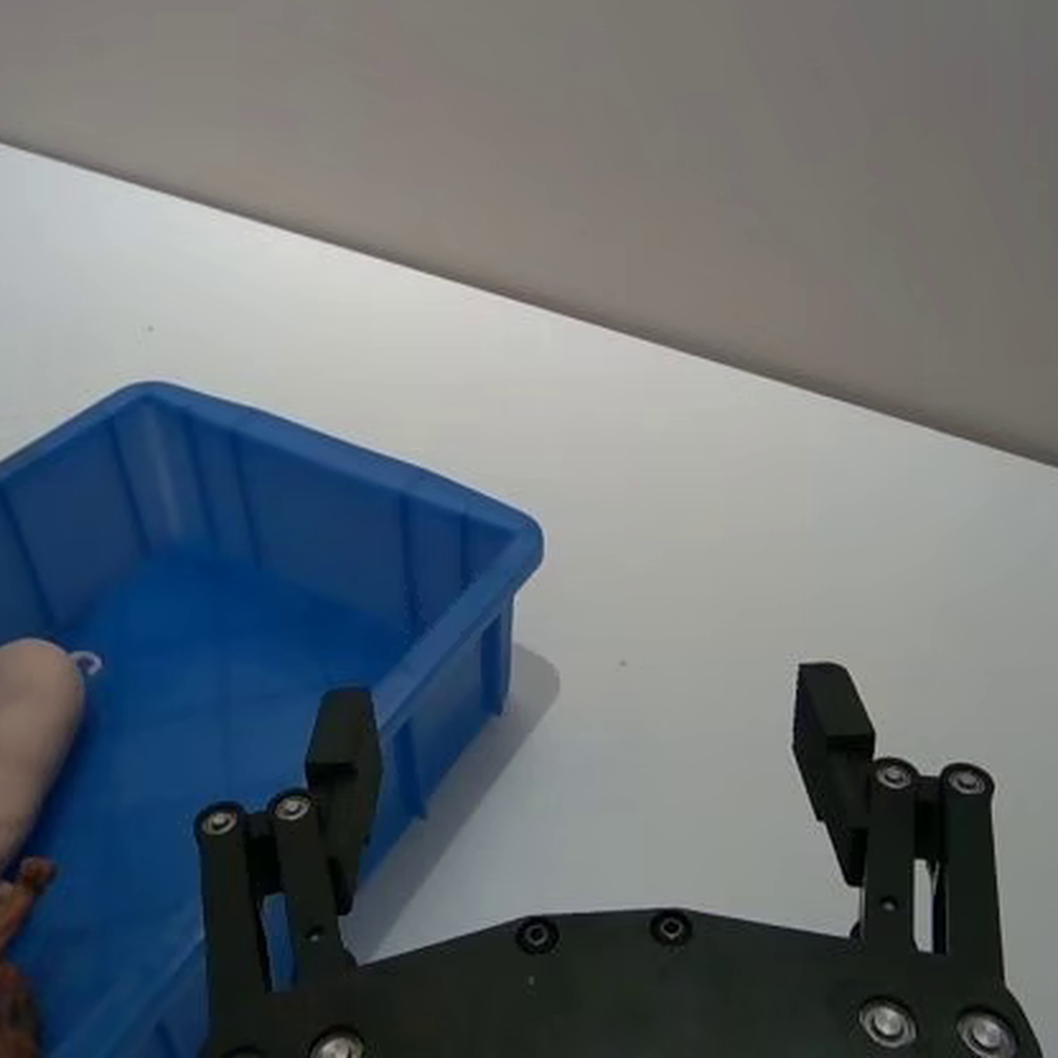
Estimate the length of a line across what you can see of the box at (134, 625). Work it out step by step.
True size ≈ 19.4 cm
Endpoints: (43, 983), (195, 392)
Apparent size = √((195 − 43)² + (983 − 392)²) = 610 px
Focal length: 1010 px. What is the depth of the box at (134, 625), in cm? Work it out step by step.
Depth = focal length × true size ÷ apparent size = 1010 × 19.4 ÷ 610 = 32.1 cm
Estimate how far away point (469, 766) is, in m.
0.324
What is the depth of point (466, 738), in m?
0.328
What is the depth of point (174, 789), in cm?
31.4
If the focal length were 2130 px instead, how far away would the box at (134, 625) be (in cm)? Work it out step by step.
Depth = focal length × true size ÷ apparent size = 2130 × 19.4 ÷ 610 = 67.7 cm
